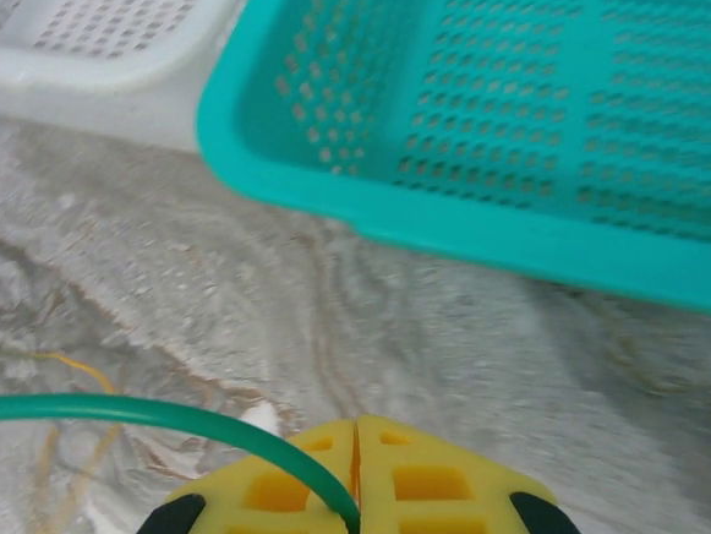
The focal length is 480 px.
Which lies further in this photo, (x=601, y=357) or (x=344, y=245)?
(x=344, y=245)

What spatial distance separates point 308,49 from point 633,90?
0.586ft

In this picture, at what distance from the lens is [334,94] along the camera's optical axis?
20.7 centimetres

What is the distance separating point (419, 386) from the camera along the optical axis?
0.696ft

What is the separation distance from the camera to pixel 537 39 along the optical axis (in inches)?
10.69

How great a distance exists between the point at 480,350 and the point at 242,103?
0.143m

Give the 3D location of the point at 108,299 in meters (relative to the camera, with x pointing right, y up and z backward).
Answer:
(-0.130, -0.017, -0.249)

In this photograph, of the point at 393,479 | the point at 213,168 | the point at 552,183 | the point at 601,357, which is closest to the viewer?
the point at 393,479

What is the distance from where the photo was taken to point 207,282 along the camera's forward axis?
0.804 feet

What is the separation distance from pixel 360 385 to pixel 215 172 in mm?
119

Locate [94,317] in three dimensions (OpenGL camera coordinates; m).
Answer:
(-0.136, -0.026, -0.246)

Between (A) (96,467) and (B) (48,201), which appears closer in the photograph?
(A) (96,467)

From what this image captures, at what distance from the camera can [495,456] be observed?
0.198 meters

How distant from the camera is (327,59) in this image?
0.197 meters

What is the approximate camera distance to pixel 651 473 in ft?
0.618

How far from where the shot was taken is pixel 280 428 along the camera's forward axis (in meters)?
0.213

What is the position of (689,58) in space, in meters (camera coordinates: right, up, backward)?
(0.179, 0.112, -0.254)

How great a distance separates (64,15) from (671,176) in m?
0.400

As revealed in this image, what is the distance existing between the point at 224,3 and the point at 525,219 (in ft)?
0.434

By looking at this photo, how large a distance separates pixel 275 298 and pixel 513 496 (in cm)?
18.5

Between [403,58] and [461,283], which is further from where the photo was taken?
[403,58]

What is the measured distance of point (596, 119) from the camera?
249 millimetres

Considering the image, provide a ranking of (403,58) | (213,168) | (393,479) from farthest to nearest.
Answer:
1. (403,58)
2. (213,168)
3. (393,479)
